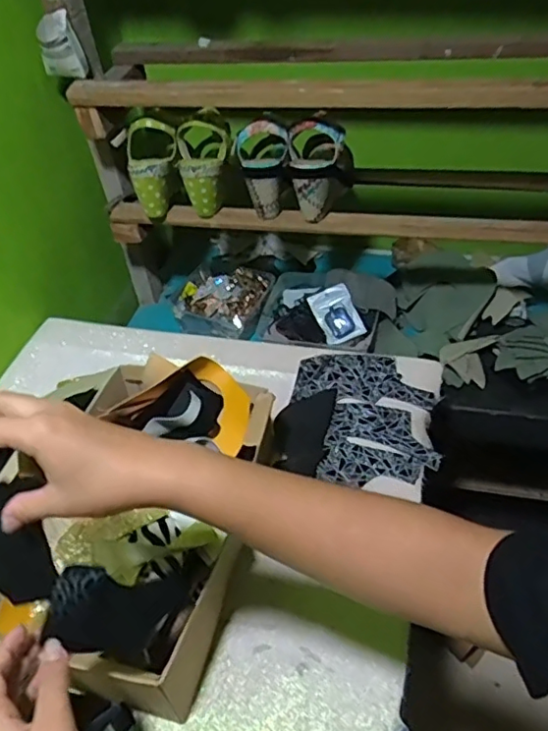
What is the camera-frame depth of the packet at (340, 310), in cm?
100.4
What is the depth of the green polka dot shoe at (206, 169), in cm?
89.1
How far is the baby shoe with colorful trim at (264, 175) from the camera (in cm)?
87.2
